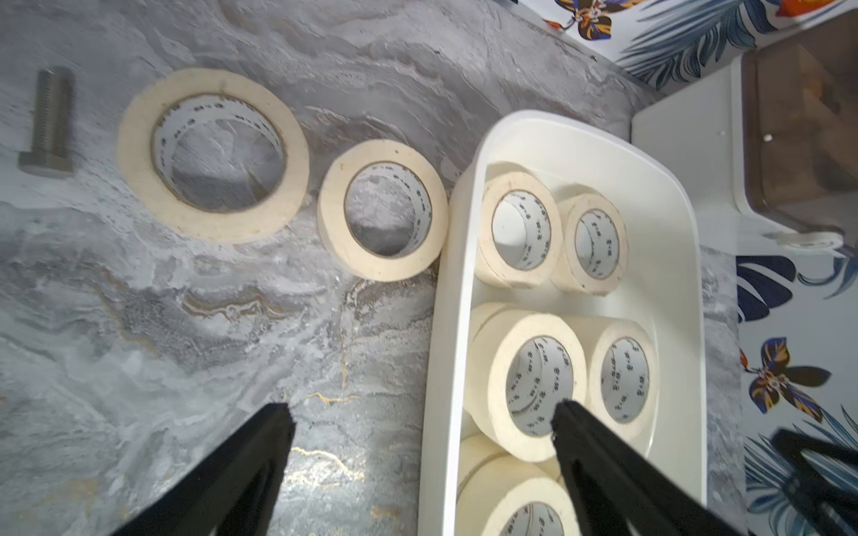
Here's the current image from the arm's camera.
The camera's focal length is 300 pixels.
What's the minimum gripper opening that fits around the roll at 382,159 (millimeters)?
About 114mm
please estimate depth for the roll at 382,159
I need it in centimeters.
About 25.9cm
